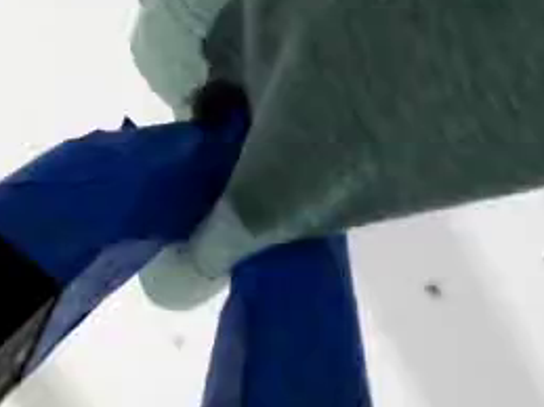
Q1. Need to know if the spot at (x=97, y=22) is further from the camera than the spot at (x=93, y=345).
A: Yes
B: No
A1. B

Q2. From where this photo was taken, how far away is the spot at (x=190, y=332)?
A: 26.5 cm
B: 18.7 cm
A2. A

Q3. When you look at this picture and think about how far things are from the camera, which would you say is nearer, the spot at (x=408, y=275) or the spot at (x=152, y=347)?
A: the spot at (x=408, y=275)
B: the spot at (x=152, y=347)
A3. A

